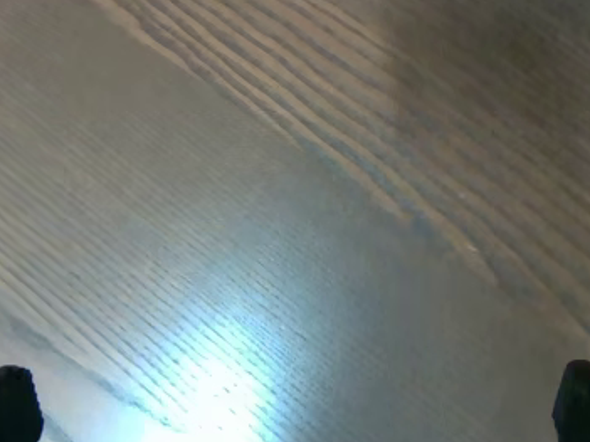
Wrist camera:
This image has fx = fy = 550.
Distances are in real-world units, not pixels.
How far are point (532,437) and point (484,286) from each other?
Approximately 90 mm.
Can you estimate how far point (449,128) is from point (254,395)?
About 197 mm apart.
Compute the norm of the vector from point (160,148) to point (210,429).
Just about 175 mm.
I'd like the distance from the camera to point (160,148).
It's about 334 mm away.
